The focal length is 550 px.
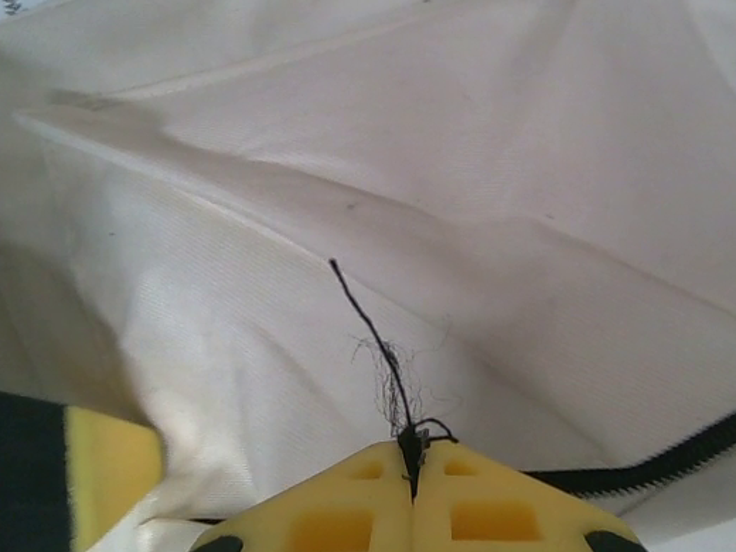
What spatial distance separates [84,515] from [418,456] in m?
0.105

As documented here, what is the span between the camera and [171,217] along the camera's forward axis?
0.619 ft

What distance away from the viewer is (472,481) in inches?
3.00

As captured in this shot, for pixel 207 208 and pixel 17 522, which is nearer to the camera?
pixel 17 522

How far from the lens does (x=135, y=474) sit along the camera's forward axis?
0.163 m

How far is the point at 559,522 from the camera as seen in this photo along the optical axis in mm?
65

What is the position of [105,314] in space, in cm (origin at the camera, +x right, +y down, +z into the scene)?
(-8.8, 1.3, 19.0)

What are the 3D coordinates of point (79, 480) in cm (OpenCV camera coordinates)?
(-7.3, 5.2, 14.5)

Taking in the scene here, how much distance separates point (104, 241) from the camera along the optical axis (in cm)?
19.4

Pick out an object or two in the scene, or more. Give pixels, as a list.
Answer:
- black zipper tape [712,438]
- frayed black thread [394,364]

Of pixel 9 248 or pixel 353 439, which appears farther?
pixel 9 248

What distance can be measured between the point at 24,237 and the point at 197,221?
0.067 m

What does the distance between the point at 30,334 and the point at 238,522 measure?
16.0 cm

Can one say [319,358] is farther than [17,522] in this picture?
Yes

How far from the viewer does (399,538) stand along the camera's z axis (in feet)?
0.216

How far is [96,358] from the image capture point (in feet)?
0.620

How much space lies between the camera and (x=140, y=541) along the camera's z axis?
0.173m

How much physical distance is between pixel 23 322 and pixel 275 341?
91 mm
